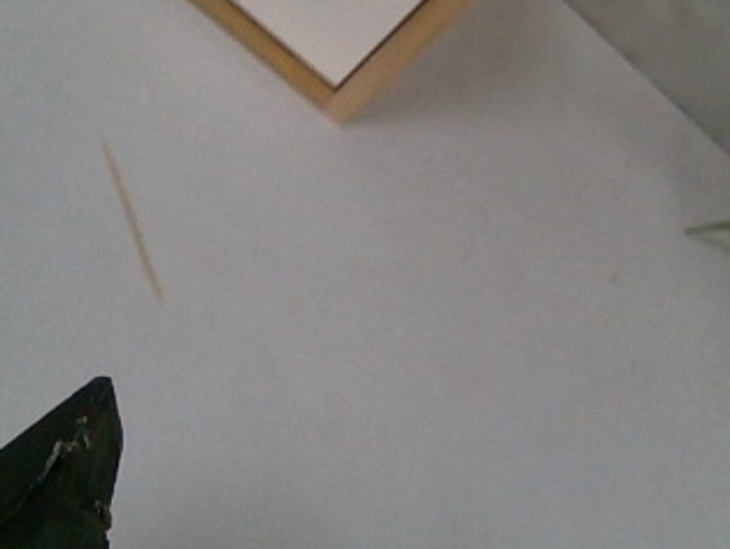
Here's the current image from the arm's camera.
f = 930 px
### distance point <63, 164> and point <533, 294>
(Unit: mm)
Somewhere around 212 mm.

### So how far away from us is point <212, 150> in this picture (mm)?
Close to 326 mm.

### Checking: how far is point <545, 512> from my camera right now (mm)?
Roughly 344 mm from the viewpoint.

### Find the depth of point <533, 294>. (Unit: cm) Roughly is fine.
About 41 cm.

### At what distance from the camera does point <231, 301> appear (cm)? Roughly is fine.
Roughly 30 cm.

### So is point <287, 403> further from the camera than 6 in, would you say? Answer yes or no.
Yes

